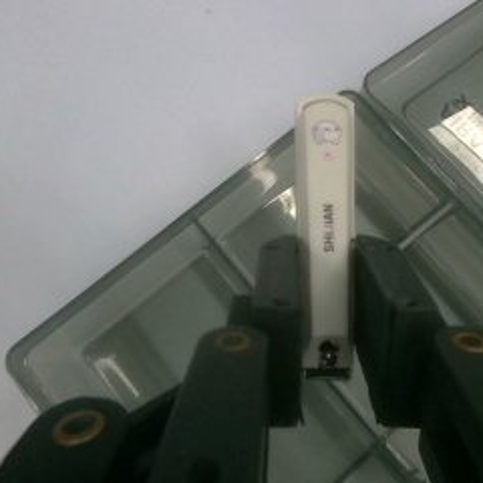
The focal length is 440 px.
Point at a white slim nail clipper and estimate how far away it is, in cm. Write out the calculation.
Location: (325, 111)
Endpoints: (325, 95), (325, 377)
Span in pixels = 377 - 95 = 282 px
Actual span ≈ 5.8 cm
Distance from the camera = focal length * actual span / span in pixels = 440 * 5.8 / 282 = 9.0 cm
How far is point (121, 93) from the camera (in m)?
0.181
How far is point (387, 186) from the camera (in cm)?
17.3
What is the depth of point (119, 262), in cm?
16.7
